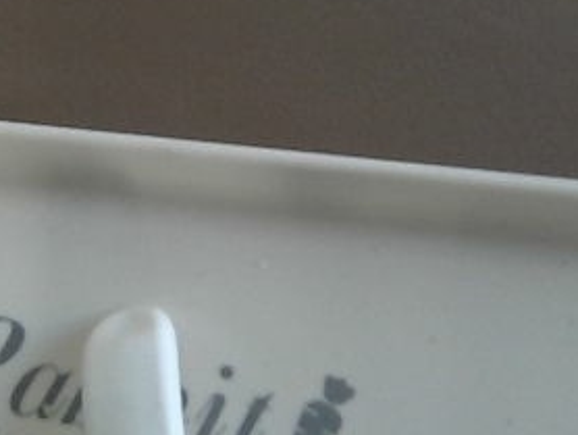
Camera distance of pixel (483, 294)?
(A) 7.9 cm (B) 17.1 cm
(B)
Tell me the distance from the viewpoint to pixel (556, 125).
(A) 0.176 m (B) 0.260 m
(A)
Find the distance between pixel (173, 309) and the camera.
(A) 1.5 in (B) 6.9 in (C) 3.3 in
(B)
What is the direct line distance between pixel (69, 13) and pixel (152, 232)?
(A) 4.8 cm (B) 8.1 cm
(A)
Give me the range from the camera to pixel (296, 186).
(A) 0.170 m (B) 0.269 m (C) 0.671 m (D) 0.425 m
(A)
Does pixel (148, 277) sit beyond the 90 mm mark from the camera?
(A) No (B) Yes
(B)
